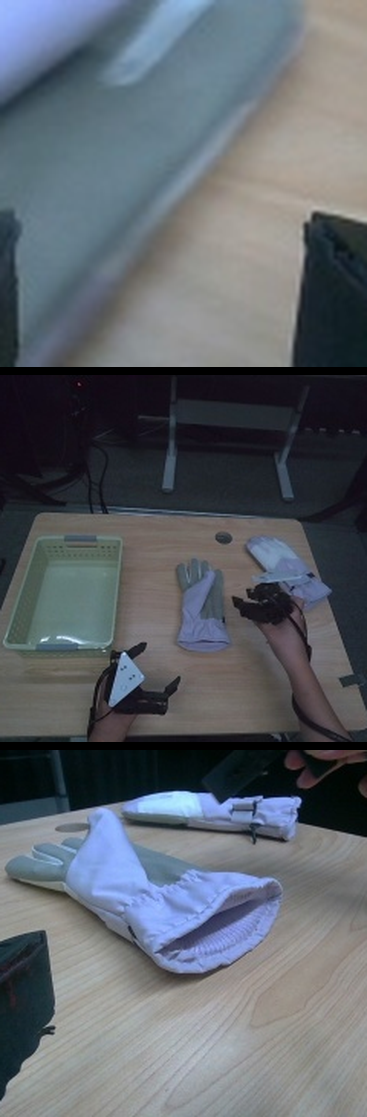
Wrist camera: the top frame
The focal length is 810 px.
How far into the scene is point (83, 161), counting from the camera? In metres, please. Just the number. 0.184
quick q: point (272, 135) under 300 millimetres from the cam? yes
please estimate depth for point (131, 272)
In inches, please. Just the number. 7.8
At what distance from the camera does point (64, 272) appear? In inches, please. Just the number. 6.7
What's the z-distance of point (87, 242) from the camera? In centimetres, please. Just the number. 17.4
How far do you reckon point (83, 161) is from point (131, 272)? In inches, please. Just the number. 1.2
